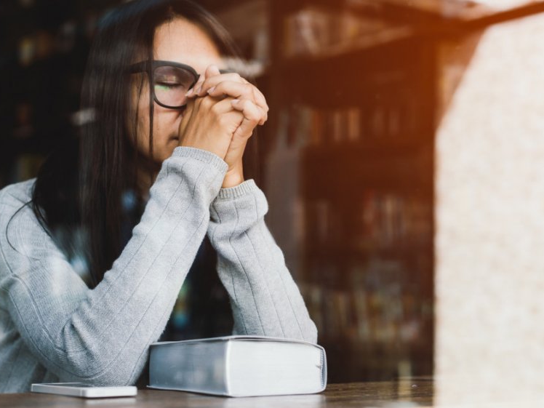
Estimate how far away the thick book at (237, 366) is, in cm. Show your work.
Edge pixels: (148, 366), (327, 366)
Physical size across the view ≈ 21.7 cm
Size in the image = 327 − 148 = 179 px
Focal length ≈ 720 px
Depth = focal length × physical size / size in the image = 720 × 21.7 / 179 = 87.3 cm
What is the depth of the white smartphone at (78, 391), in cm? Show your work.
Edge pixels: (30, 387), (137, 393)
Physical size across the view ≈ 12.5 cm
Size in the image = √((137 − 30)² + (393 − 387)²) = 107 px
Depth = focal length × physical size / size in the image = 720 × 12.5 / 107 = 84.1 cm
